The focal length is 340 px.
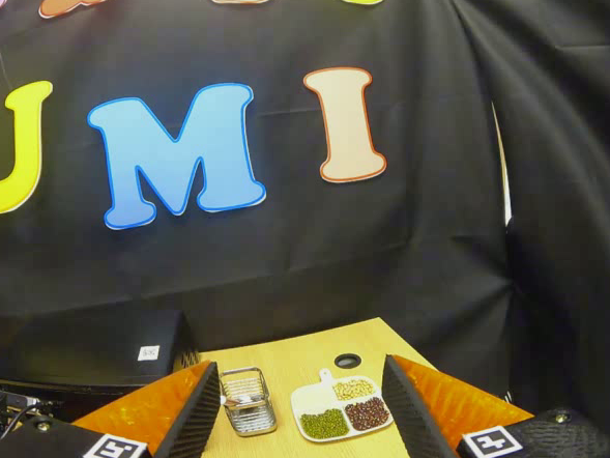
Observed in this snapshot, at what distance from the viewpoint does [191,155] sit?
2.021 feet

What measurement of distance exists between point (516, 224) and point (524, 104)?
0.326 metres

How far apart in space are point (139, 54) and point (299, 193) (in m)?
0.493

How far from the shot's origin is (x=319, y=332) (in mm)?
750

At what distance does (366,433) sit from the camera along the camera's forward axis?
41.3cm

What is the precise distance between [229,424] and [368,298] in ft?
1.504

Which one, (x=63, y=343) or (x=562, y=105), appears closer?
(x=63, y=343)

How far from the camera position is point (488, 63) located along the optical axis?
0.641 metres

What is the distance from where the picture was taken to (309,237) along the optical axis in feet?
2.332

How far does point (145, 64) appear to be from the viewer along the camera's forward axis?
21.70 inches

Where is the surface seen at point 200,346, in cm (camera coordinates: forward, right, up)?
(67.6, -23.2, -30.0)

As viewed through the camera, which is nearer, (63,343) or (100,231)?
(63,343)

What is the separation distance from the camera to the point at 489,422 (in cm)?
7.6

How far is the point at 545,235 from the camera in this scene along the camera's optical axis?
1.994 feet

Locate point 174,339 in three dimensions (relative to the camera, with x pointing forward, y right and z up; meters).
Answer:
(0.453, -0.198, -0.192)

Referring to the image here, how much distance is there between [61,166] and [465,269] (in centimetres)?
96.3

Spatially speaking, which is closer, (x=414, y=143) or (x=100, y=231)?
(x=100, y=231)

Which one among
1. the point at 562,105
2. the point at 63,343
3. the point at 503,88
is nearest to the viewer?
the point at 63,343

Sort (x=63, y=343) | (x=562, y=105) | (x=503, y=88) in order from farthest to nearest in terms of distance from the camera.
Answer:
(x=503, y=88)
(x=562, y=105)
(x=63, y=343)

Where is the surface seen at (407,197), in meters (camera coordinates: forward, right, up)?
(0.750, 0.241, 0.083)

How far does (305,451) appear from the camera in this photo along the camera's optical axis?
1.276 ft

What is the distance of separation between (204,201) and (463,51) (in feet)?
2.506

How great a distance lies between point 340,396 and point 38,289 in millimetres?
668
